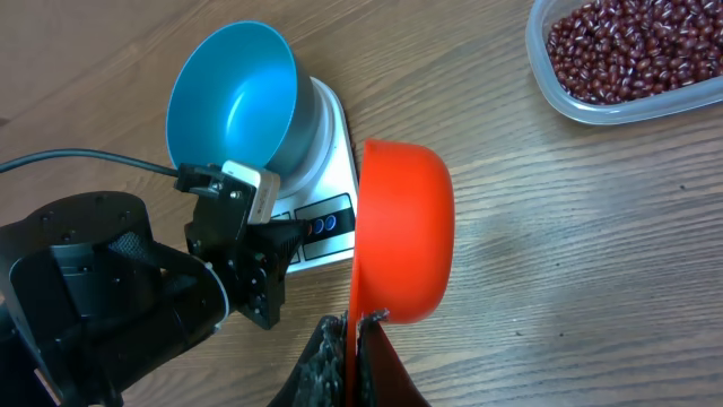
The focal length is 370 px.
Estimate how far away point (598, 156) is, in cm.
29.4
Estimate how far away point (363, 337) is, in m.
0.079
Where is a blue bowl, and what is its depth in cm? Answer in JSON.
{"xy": [242, 119], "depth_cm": 41.6}
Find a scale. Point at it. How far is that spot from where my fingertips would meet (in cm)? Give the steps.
Where the fingertips would meet: pixel (357, 336), depth ≈ 9.5 cm
Scale: pixel (320, 190), depth ≈ 38.0 cm
Ahead = object depth - fingertip depth = 38.0 - 9.5 = 28.5 cm
Right of the fingertips ≈ -3.9 cm
Down from the fingertips ≈ -4.7 cm
Distance = sqrt(ahead^2 + right^2 + down^2) = sqrt(28.5^2 + (-3.9)^2 + (-4.7)^2) = 29.1 cm
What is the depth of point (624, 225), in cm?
28.0
